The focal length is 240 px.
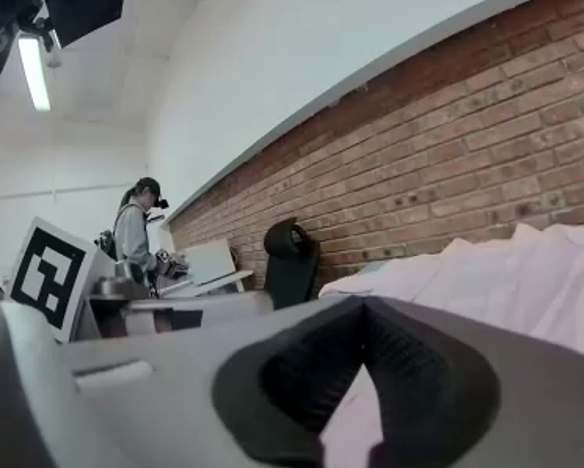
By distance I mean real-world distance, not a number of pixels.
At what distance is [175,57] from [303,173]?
2.220 meters

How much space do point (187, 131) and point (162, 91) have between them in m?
1.238

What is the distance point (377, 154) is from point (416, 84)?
0.295 metres

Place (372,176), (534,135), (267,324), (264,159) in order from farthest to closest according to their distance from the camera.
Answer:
(264,159), (372,176), (534,135), (267,324)

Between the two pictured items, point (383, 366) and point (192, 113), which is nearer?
point (383, 366)

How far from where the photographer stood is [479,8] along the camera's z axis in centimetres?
30.0

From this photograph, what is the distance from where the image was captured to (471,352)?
58 mm

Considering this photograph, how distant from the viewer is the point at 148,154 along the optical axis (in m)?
3.516

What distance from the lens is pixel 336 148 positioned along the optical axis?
933 millimetres

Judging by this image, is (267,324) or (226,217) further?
(226,217)

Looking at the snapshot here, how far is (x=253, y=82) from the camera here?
3.493 ft

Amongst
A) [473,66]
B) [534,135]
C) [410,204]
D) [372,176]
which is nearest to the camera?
[534,135]

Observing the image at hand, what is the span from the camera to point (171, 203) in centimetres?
267.2

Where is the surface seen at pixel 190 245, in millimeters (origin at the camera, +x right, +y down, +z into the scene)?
(-1178, 159, 2870)

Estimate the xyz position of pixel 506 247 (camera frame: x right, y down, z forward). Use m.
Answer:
(0.563, 0.068, 0.478)

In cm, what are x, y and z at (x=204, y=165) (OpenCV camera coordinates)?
(-64.3, -46.4, 170.5)

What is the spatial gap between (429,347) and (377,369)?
45 millimetres

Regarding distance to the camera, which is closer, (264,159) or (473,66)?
(473,66)

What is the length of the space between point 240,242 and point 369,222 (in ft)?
3.683

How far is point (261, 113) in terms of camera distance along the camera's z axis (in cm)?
106.2

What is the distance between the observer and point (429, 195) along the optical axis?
2.238 ft

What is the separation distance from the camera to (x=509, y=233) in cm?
51.3

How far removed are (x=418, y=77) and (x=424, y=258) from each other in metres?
0.611
